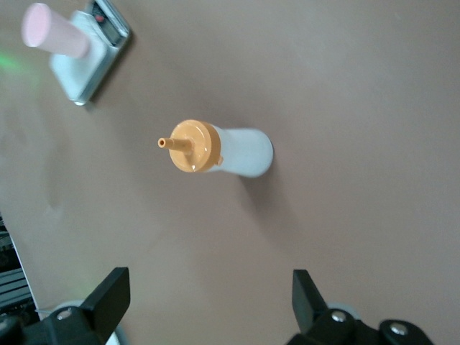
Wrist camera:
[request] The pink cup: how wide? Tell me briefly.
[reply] About 6.8 centimeters, judging by the image.
